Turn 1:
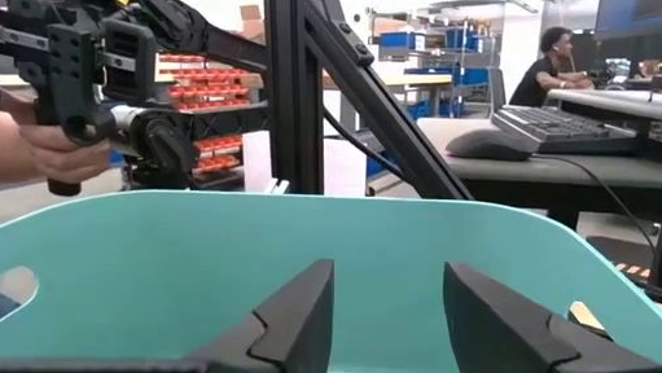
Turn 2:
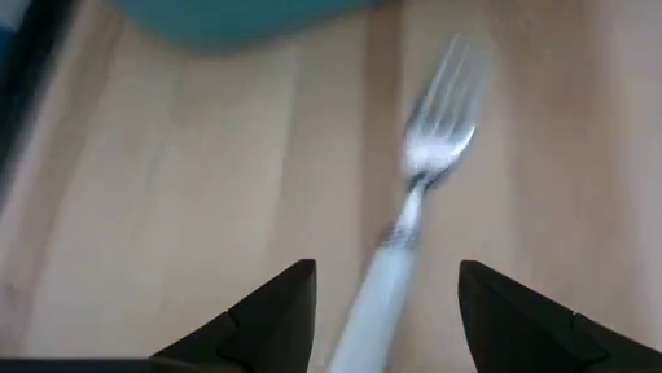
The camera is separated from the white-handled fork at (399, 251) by fourteen centimetres.
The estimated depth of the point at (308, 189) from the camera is fifteen centimetres.
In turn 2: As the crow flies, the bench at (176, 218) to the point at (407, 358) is nine centimetres.
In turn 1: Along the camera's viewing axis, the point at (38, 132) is thirty-eight centimetres out.
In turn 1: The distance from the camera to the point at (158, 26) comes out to forty-three centimetres.
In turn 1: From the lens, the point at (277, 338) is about six centimetres away.
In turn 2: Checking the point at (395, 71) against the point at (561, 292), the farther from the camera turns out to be the point at (395, 71).
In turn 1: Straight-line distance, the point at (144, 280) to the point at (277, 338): twenty-three centimetres.
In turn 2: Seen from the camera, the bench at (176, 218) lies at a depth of fifteen centimetres.
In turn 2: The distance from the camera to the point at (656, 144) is sixteen centimetres.
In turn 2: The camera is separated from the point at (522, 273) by fourteen centimetres.
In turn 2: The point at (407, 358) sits thirteen centimetres from the camera.
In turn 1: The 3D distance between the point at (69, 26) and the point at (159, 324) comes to twenty-three centimetres.
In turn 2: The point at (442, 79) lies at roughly seventeen centimetres from the camera.
